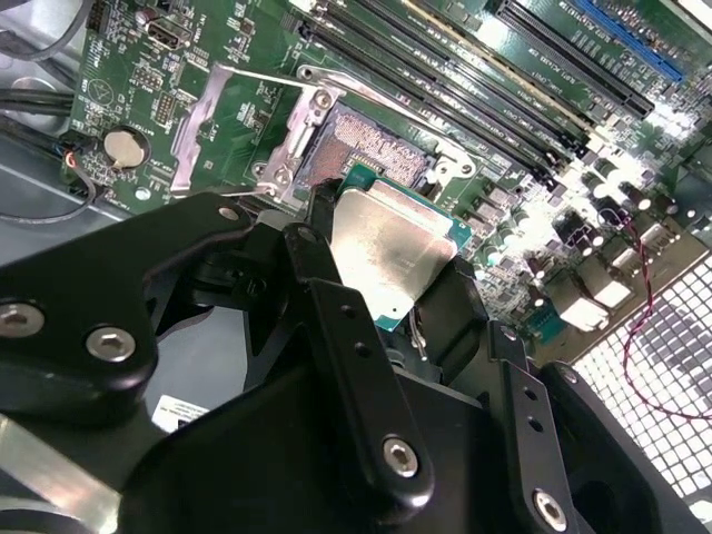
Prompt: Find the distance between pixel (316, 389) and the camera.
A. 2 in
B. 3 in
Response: B

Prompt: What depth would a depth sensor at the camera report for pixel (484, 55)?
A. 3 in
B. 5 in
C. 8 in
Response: C

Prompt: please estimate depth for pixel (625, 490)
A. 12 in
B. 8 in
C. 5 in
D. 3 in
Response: D

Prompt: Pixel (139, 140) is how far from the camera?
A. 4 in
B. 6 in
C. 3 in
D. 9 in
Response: D

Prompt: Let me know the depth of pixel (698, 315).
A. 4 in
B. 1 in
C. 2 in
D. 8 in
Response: D

